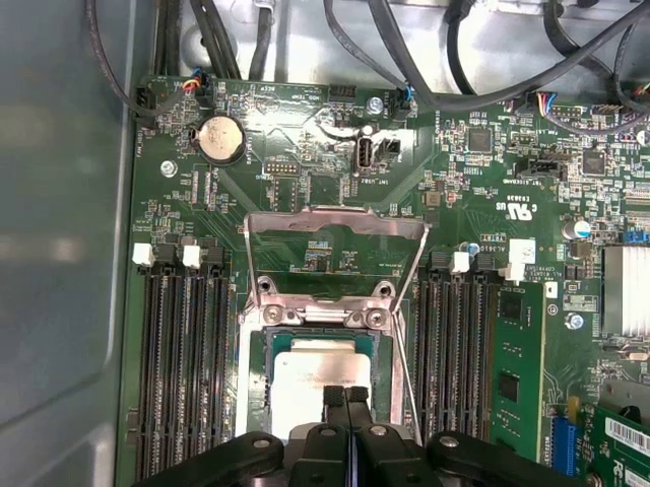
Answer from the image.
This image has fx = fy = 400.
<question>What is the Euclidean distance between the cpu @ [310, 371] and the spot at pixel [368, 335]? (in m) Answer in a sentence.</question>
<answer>The distance separating the cpu @ [310, 371] and the spot at pixel [368, 335] is roughly 0.030 m.</answer>
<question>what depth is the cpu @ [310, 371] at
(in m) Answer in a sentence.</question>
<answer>Measured from the camera, the cpu @ [310, 371] is 0.176 m away.</answer>
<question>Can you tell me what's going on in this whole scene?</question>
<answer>A black gripper reaches in over a green circuit board inside a metal case. Beneath it is a processor in its socket, with banks of dark memory slots on both sides. Black cables run across the top, and a round coin battery sits near the upper left.</answer>
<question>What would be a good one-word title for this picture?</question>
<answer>Motherboard</answer>
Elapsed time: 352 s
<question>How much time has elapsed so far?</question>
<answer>So far, 352 seconds have elapsed.</answer>
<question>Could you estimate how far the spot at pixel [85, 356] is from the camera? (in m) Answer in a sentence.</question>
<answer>The camera sees the spot at pixel [85, 356] at a depth of 0.156 m.</answer>
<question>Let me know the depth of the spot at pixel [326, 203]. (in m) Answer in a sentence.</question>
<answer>The depth of the spot at pixel [326, 203] is 0.189 m.</answer>
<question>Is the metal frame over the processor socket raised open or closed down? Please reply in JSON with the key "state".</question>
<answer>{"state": "open"}</answer>
